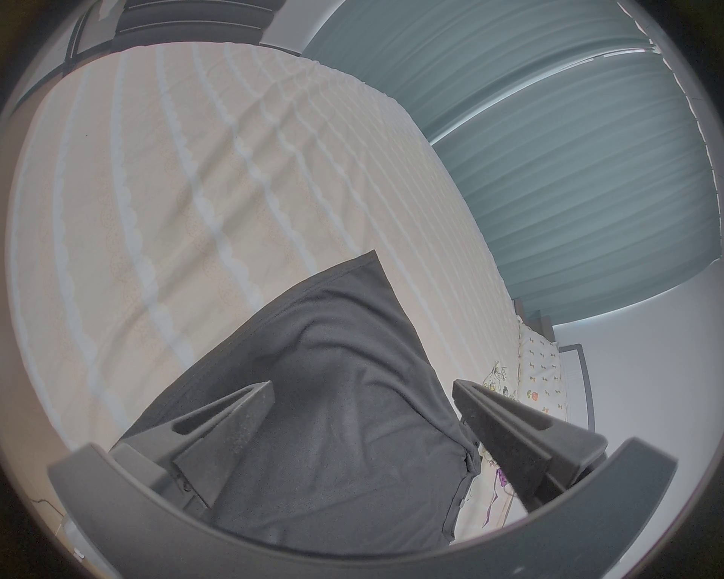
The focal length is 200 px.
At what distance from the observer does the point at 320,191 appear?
260 millimetres

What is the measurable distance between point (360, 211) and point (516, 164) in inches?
54.16

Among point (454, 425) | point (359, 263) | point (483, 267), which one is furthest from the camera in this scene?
point (483, 267)

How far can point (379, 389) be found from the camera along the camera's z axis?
0.229 m

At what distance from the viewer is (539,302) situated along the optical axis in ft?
4.298

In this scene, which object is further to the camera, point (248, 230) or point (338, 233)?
point (338, 233)

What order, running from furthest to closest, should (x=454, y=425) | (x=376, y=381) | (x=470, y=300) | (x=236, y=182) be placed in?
(x=470, y=300)
(x=454, y=425)
(x=376, y=381)
(x=236, y=182)

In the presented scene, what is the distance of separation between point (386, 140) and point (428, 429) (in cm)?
70.7

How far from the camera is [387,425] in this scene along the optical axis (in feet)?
0.725

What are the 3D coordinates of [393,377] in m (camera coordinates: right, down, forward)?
(0.044, 0.118, 0.249)

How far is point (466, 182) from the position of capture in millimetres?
1180

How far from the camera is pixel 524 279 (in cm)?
129.2

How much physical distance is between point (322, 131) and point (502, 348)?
3.117 ft

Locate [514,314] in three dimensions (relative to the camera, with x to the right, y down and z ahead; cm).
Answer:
(103.3, 16.4, 110.5)

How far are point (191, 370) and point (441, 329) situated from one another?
0.396 metres

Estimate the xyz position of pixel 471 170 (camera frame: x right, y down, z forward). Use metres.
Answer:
(0.766, -0.825, 1.117)

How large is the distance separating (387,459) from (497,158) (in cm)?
159.1

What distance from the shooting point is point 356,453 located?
183 millimetres

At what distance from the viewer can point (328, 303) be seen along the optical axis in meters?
0.214

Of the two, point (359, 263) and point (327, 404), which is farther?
point (359, 263)

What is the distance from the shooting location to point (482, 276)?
0.740 m

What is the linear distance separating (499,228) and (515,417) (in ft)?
5.218

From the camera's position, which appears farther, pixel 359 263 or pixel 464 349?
pixel 464 349
